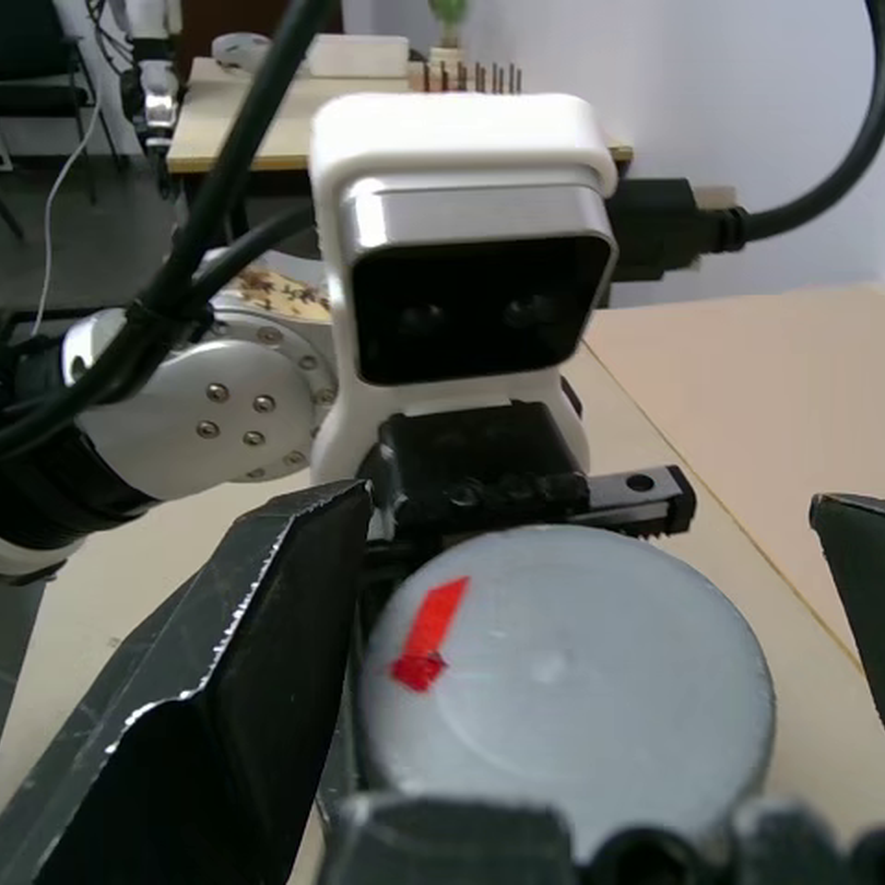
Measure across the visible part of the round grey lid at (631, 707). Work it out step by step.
Physical size ≈ 4.9 cm
Opposite edges: (384, 616), (768, 758)
Size in the image = √((768 − 384)² + (758 − 616)²) = 409 px
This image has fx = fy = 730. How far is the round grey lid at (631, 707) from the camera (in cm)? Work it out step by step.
Depth = focal length × physical size ÷ size in the image = 730 × 4.9 ÷ 409 = 8.7 cm
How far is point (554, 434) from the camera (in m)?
0.150
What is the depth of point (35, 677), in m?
0.334
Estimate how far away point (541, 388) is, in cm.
15.4
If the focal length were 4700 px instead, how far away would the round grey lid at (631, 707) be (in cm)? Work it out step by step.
Depth = focal length × physical size ÷ size in the image = 4700 × 4.9 ÷ 409 = 56.3 cm
